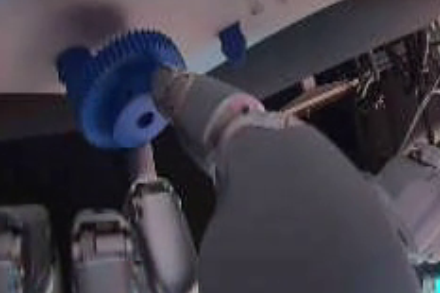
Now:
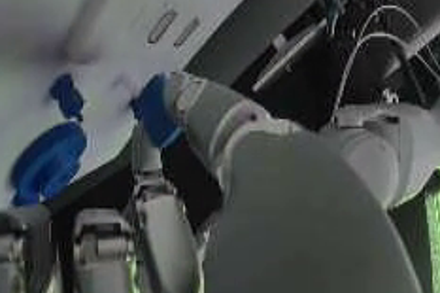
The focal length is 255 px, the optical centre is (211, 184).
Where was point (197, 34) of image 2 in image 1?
[310, 0]
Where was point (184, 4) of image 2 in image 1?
out of view
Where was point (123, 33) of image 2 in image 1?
out of view
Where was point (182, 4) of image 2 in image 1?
out of view
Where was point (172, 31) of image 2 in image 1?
out of view
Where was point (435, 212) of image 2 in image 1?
out of view
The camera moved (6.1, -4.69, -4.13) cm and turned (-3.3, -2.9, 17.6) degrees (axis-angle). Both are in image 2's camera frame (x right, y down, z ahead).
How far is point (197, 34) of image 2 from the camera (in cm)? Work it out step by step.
Same point in image 1: (310, 0)
Lens distortion: too large to triangulate
Depth ≈ 21.2 cm
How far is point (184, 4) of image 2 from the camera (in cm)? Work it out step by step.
Same point in image 1: out of view, so can't triangulate
Depth ≈ 15.0 cm
